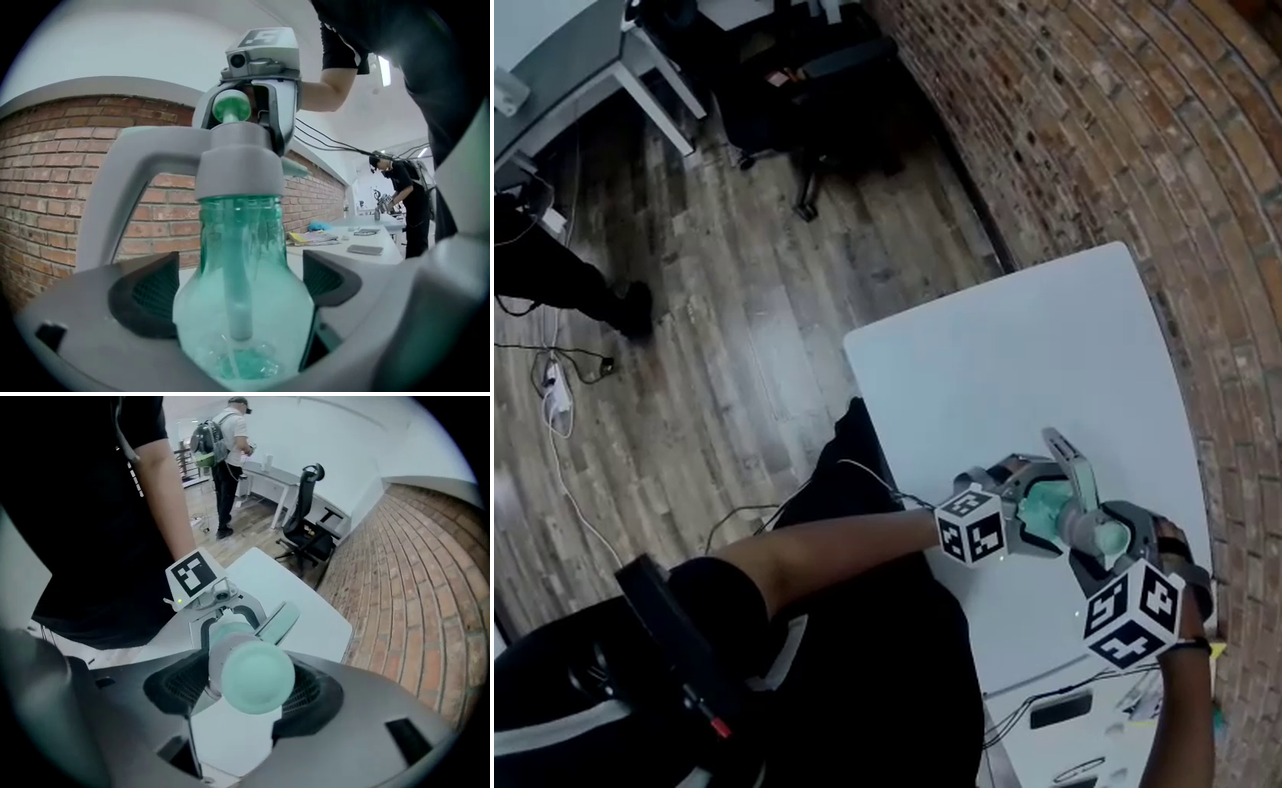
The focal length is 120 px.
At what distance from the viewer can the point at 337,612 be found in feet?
1.363

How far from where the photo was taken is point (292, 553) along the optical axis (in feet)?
4.300

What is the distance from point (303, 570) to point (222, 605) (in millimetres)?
1439

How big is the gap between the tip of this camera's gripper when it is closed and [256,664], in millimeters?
43

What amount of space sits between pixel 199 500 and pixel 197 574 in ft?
9.088

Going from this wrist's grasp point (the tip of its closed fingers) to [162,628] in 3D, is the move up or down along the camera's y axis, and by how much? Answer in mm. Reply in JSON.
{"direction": "down", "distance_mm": 59}

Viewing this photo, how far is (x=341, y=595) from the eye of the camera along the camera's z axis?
2.145ft

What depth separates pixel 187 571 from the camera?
161 mm

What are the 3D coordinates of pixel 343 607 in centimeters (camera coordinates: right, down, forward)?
(60.7, 7.5, 56.1)

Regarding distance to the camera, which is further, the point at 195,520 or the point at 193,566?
the point at 195,520

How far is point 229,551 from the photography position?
1.436 meters

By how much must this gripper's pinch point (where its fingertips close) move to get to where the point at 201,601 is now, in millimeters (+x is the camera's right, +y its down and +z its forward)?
(-60, -44, 74)

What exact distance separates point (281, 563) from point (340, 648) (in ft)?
4.019

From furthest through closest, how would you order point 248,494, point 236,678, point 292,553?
point 248,494, point 292,553, point 236,678

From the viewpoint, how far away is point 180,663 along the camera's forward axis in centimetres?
5.8

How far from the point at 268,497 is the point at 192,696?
287.7cm

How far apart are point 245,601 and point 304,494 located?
1.152 m

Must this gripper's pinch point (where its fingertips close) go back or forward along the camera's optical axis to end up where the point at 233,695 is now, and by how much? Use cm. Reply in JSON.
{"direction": "back", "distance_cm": 5.8}

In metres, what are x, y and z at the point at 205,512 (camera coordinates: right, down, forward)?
(-0.655, -1.473, 1.753)

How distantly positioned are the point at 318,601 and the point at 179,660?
20.42 inches

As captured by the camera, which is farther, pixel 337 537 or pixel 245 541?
pixel 245 541

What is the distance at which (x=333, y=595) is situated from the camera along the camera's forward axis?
763 millimetres

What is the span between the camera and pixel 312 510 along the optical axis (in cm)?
151.3

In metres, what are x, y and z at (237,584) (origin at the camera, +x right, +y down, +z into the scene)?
(-0.020, -0.039, 0.431)

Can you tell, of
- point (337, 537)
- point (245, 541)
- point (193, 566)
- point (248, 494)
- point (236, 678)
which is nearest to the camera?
point (236, 678)

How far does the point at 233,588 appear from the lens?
196 mm

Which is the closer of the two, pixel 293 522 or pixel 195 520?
pixel 293 522
